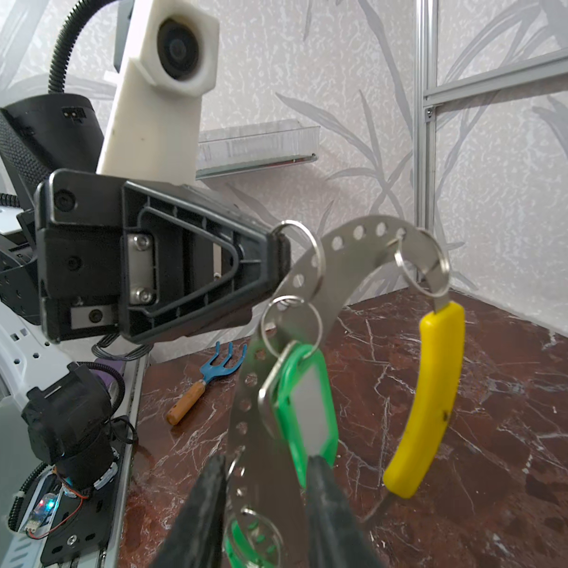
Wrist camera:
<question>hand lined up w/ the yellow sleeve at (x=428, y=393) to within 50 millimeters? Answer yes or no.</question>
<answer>No.</answer>
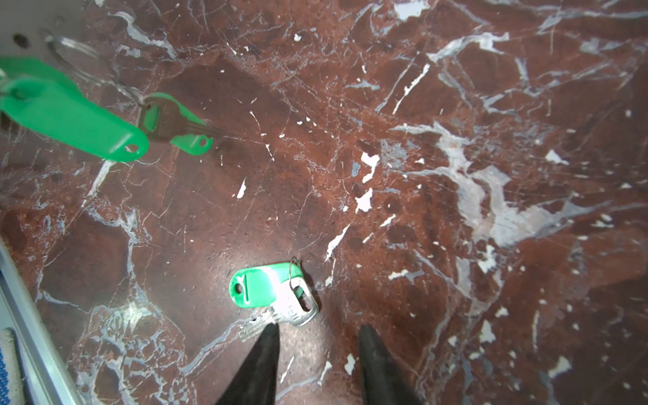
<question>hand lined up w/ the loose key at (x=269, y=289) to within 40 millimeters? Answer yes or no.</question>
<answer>Yes.</answer>
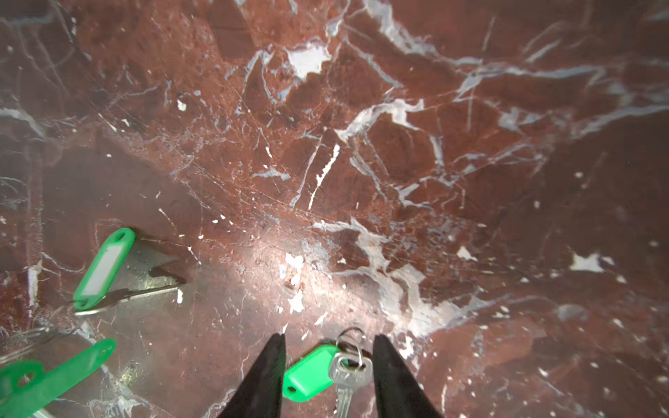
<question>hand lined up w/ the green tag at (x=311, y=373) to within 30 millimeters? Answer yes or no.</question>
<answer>No.</answer>
